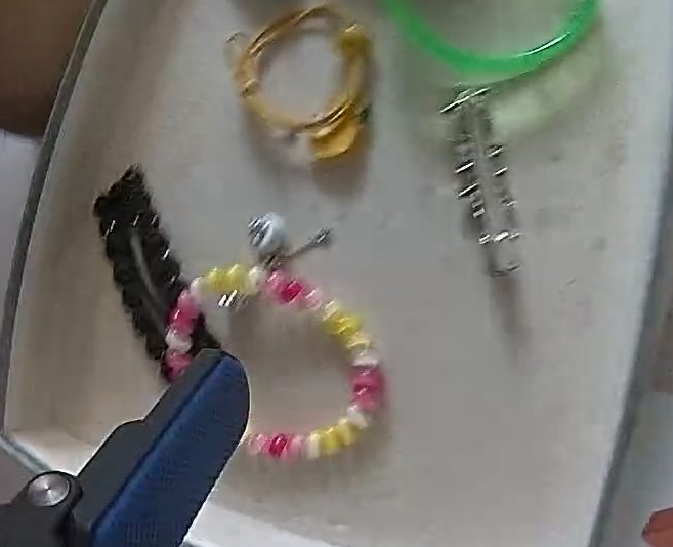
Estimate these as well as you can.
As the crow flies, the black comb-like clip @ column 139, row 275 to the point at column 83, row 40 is 4 inches.
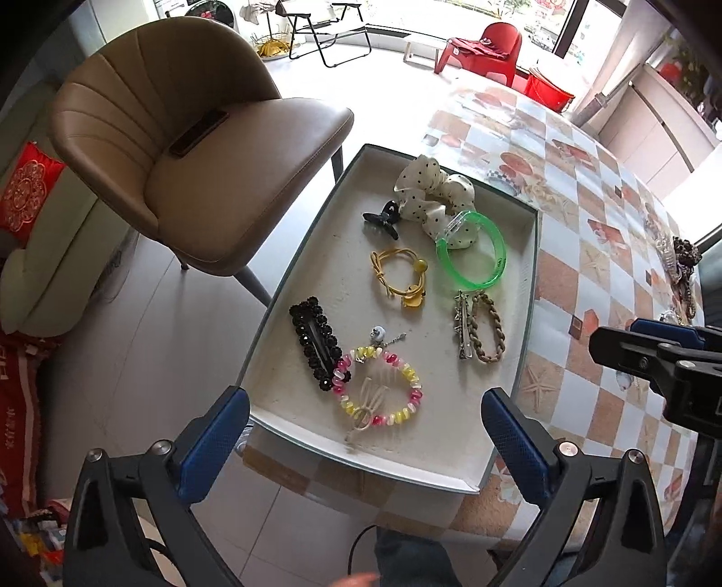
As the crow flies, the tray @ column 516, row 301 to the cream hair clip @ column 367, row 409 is 7 inches.
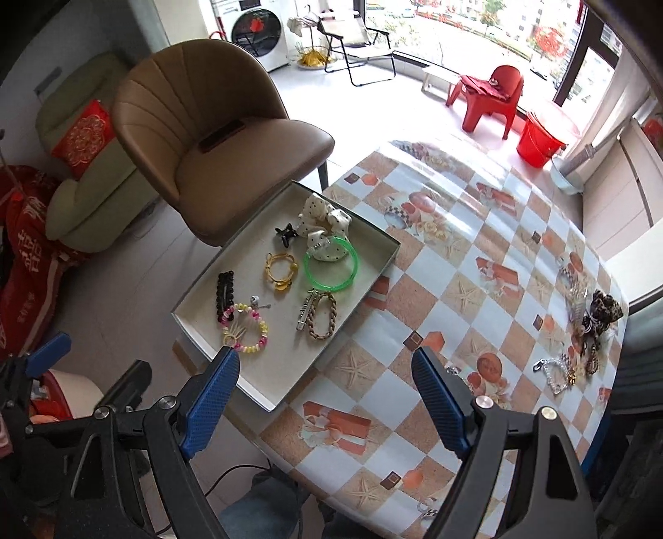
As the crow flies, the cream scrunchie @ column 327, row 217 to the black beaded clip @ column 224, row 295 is 8 inches.
